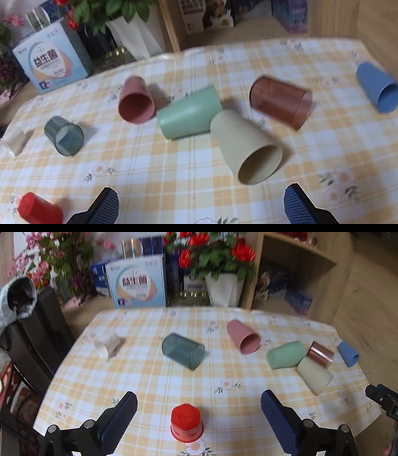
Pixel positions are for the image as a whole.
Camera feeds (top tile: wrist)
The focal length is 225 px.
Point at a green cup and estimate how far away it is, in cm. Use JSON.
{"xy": [190, 117], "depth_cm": 35.3}
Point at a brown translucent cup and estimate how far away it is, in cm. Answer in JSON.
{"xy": [281, 102], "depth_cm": 33.1}
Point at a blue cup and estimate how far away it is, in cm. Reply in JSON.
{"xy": [378, 91], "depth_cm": 30.4}
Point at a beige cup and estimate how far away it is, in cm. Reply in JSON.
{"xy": [248, 151], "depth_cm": 26.3}
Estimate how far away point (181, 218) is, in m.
0.292
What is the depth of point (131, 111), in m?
0.443
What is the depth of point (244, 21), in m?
0.750
